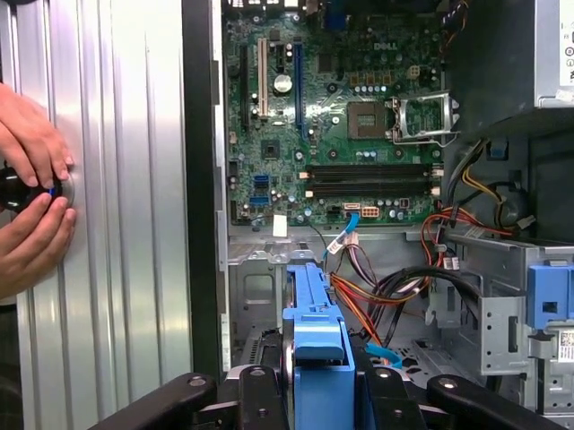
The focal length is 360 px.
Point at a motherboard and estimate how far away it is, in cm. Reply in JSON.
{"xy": [316, 157], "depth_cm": 40.3}
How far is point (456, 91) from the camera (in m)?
0.381
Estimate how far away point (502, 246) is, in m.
0.283
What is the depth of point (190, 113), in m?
0.249
